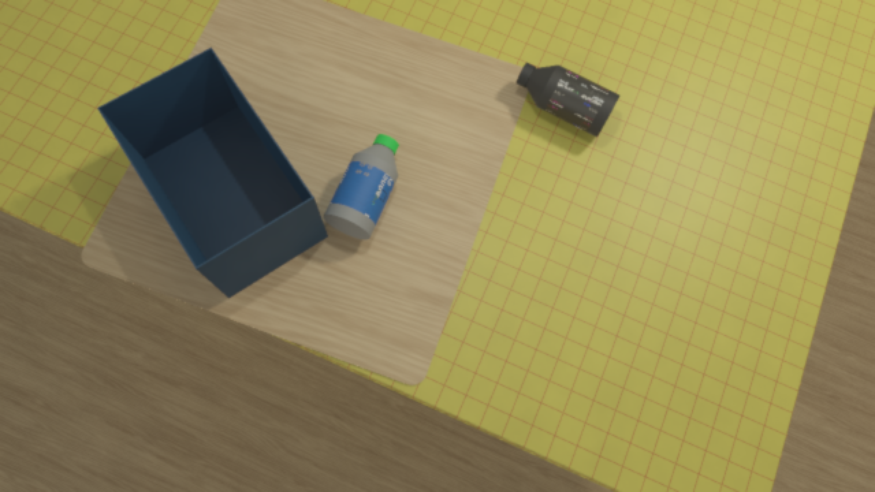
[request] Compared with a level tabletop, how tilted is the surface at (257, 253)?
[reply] Around 90°.
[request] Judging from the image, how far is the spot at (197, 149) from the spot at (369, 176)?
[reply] Around 9.3 in.
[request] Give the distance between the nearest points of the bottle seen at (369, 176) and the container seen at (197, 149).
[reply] Around 0.2 in.
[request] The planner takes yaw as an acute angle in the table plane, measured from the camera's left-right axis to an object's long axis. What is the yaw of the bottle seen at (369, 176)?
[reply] Around 68°.
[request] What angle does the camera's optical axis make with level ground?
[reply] Around 72°.
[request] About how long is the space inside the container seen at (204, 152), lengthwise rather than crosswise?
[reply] Around 8.3 in.
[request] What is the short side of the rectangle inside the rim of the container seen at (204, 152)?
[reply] Around 5.3 in.
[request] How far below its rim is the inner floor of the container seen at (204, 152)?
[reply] Around 5.0 in.
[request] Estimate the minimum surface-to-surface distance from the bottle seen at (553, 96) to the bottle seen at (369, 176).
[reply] Around 6.9 in.
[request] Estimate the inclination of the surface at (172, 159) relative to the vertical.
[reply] Around 90°.
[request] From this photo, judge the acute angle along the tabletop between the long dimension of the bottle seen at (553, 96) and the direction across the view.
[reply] Around 29°.
